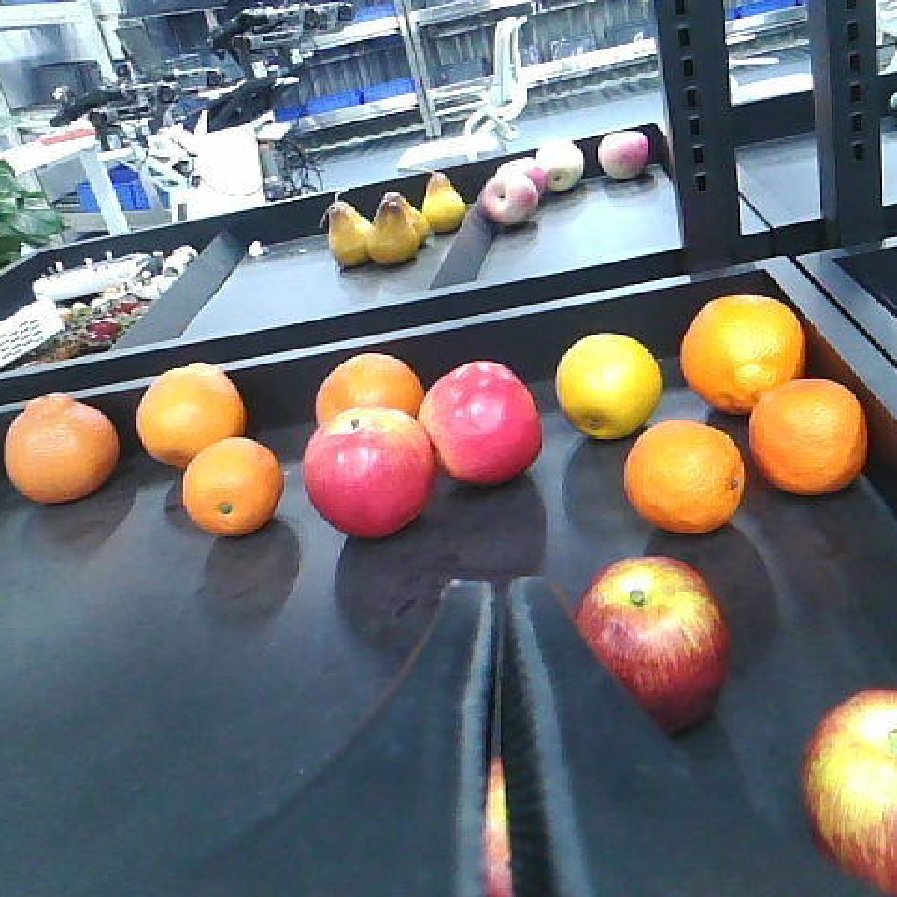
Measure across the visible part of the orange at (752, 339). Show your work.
Real size ≈ 9.3 cm
Opposite edges: (689, 384), (791, 312)
Size in the image = sqrt((791 - 689)^2 + (384 - 312)^2) = 125 px
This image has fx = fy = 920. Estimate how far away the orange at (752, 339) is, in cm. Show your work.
Distance from the camera = focal length * real size / size in the image = 920 * 9.3 / 125 = 68.4 cm
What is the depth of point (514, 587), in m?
0.111
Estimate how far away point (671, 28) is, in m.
0.767
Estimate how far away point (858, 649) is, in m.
0.477
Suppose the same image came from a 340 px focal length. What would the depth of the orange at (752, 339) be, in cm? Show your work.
Distance from the camera = focal length * real size / size in the image = 340 * 9.3 / 125 = 25.3 cm
